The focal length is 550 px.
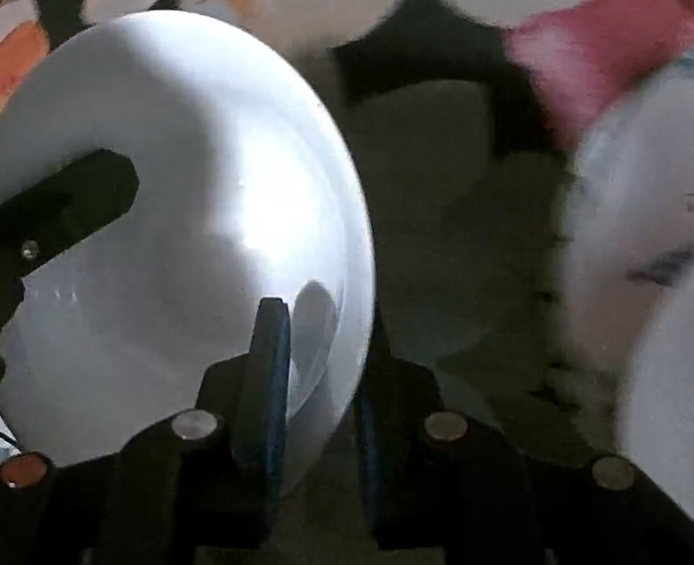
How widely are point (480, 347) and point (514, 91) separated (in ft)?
0.397

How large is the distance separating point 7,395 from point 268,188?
0.088 metres

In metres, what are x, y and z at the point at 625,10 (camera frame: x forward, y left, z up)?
(0.222, -0.140, 0.126)

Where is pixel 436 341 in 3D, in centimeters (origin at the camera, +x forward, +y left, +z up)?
(25.8, -4.2, -2.8)

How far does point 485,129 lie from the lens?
0.246 meters

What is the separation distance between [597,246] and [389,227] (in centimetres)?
10.3

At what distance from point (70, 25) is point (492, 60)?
11.19 inches

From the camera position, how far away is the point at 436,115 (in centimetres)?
25.3

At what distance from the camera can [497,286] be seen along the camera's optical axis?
0.248 metres

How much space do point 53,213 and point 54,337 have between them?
0.039 meters

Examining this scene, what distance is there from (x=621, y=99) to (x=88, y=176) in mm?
227

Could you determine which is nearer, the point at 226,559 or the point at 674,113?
the point at 674,113

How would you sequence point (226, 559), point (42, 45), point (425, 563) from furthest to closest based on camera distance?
point (42, 45), point (226, 559), point (425, 563)

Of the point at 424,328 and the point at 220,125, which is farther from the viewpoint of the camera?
the point at 424,328

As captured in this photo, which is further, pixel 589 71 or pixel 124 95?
pixel 589 71

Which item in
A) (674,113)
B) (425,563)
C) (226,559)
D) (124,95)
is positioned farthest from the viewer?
(226,559)

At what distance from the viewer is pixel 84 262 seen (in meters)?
0.141

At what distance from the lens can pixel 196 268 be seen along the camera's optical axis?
0.147 m

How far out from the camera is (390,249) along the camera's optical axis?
26.2 cm

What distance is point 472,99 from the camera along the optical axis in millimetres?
247

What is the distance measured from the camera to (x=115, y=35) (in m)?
0.108

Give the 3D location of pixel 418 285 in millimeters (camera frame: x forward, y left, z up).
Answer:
(259, -34, -2)

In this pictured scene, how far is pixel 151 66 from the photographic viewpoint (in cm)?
11.5
